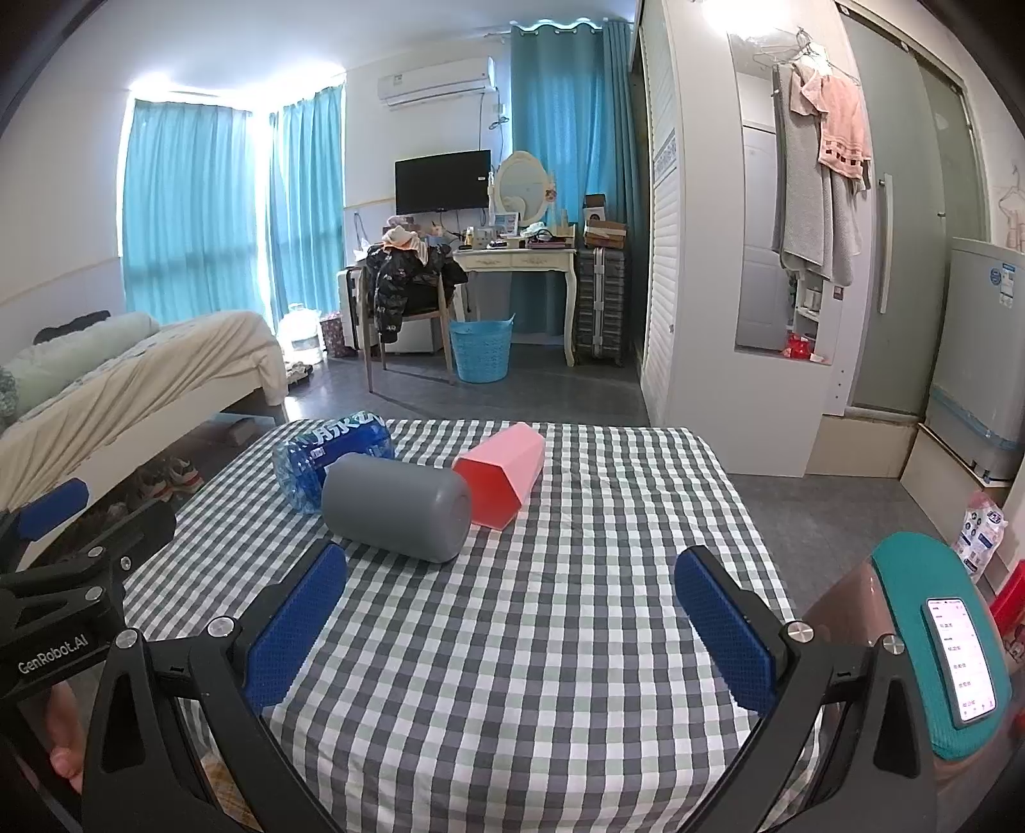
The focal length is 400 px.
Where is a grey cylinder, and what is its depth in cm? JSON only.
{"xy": [410, 510], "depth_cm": 26.0}
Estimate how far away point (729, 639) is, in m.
0.070
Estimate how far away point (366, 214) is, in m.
2.652
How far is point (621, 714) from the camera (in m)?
0.171
